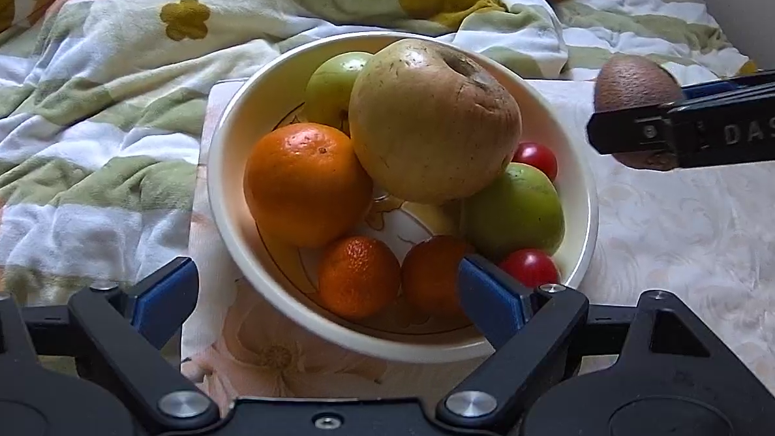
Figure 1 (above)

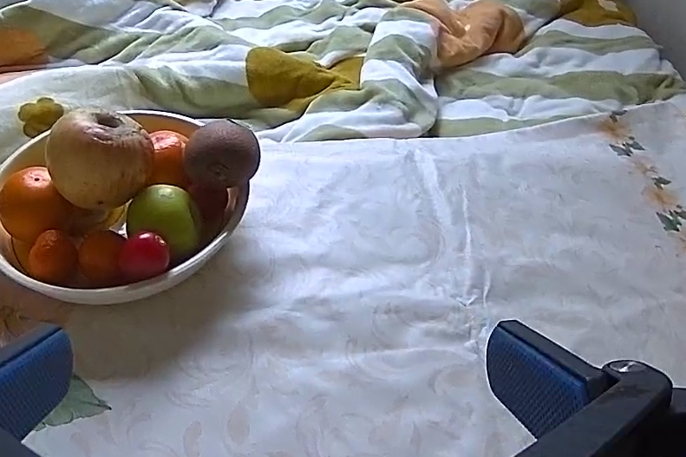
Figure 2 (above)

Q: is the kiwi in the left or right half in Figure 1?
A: Right
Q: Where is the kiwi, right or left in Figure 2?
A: Left
